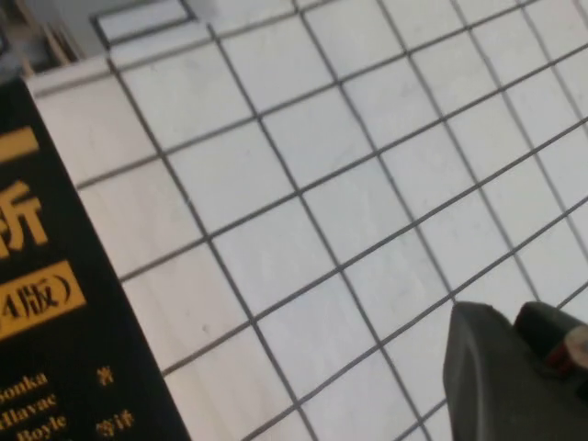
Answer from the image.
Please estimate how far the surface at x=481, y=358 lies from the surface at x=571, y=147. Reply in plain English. 29.9 centimetres or so.
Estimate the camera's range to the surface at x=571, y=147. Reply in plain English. The camera is 34.5 centimetres from the surface at x=571, y=147.
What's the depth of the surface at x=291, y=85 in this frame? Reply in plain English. The camera is 27.8 centimetres from the surface at x=291, y=85.
